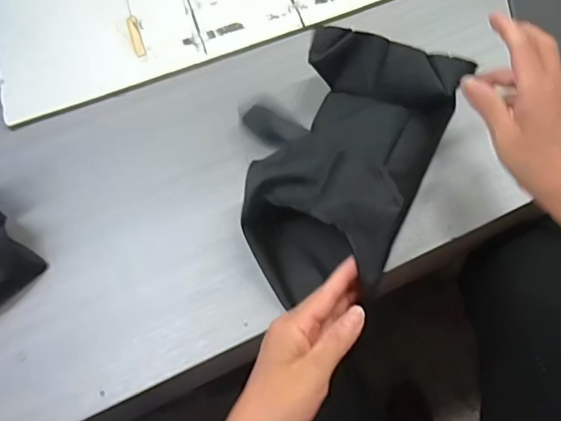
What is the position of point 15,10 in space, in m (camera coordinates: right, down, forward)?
(-0.303, -0.233, 0.598)

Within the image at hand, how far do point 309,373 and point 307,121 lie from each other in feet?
0.807

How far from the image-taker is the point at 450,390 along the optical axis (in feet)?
3.473

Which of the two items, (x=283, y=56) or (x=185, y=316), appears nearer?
(x=185, y=316)

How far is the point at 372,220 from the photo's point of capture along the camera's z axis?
399 mm

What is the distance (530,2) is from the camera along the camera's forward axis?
0.528m

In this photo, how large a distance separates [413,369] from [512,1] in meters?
0.795

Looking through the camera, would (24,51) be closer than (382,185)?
No

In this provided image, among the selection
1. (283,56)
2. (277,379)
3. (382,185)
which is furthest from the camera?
(283,56)

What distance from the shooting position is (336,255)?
453 mm

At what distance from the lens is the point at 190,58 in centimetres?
55.5

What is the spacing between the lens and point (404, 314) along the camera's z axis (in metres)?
1.090

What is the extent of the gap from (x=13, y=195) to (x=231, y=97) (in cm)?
22.9

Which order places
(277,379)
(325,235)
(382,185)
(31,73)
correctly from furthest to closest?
(31,73) → (325,235) → (382,185) → (277,379)

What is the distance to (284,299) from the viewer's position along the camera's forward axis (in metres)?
0.446

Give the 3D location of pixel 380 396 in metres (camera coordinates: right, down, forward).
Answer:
(0.210, 0.381, 1.013)

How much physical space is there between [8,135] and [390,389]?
0.854m

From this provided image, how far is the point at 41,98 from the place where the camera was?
1.834ft

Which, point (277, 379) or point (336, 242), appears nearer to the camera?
point (277, 379)

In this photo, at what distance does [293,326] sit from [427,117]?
223 mm

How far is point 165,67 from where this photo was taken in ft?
1.822

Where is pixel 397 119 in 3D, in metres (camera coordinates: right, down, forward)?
(0.107, -0.082, 0.429)

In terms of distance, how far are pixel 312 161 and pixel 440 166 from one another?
0.136 metres
